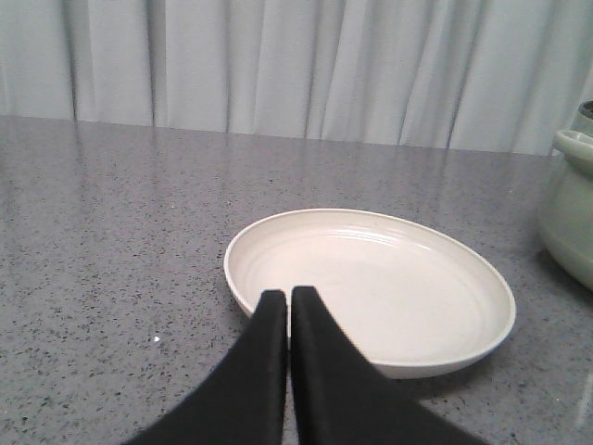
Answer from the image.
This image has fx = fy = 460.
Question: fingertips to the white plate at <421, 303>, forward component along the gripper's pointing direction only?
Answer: 172 mm.

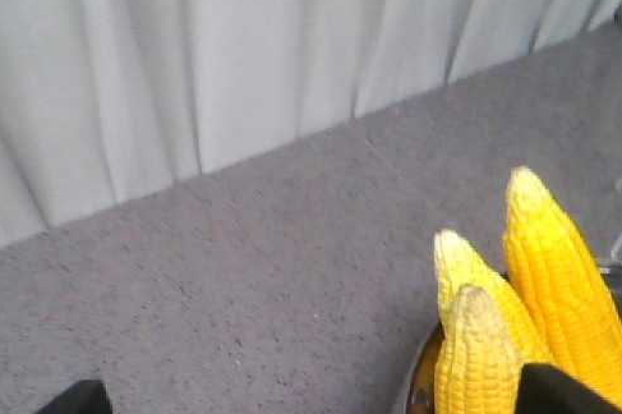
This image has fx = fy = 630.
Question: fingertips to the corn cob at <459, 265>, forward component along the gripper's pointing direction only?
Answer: 187 mm.

